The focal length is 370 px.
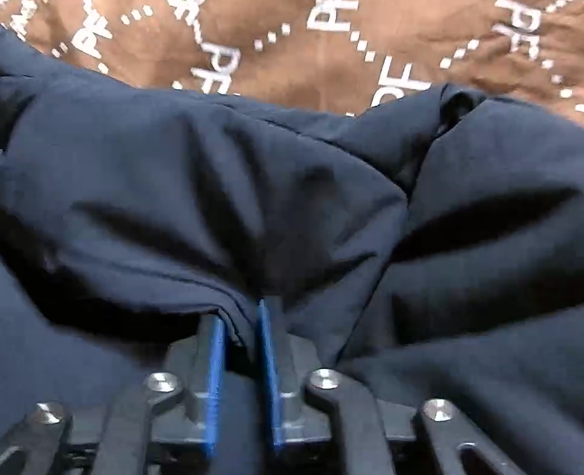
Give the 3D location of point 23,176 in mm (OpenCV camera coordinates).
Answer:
(-106, -23, 118)

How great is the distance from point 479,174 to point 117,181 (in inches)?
4.69

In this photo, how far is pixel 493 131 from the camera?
103 millimetres

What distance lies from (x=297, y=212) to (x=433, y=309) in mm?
51

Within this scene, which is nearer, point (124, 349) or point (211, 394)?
point (211, 394)

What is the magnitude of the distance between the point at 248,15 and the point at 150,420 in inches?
7.79

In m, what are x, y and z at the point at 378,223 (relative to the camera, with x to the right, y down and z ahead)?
(0.028, -0.004, 0.118)

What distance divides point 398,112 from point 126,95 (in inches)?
4.28

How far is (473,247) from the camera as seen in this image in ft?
0.330

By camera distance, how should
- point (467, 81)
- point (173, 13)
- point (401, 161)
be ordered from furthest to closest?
1. point (173, 13)
2. point (467, 81)
3. point (401, 161)

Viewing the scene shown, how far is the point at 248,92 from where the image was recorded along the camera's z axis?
173mm

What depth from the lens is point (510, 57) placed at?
136 millimetres

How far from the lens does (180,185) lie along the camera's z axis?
0.124 metres

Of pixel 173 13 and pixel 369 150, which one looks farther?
pixel 173 13

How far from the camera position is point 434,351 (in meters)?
0.091

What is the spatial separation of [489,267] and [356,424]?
0.057 meters

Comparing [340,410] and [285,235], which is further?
[285,235]

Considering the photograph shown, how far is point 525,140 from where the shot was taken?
0.096 meters

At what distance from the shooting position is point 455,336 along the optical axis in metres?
0.093

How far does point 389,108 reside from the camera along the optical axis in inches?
5.02

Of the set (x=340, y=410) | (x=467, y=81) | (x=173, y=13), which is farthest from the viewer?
(x=173, y=13)

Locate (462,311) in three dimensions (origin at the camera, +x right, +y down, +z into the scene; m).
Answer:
(0.048, 0.021, 0.094)

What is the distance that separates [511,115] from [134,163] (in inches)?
5.19
